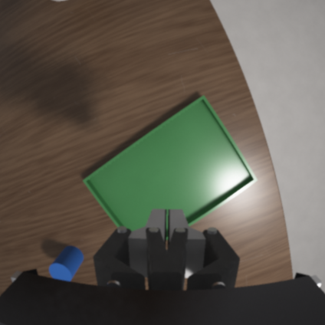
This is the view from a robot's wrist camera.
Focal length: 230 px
measured depth of the cylinder @ x=66, y=263 - 29.8cm
measured depth of the surface at x=258, y=225 - 33.3cm
measured depth of the surface at x=100, y=54 - 29.9cm
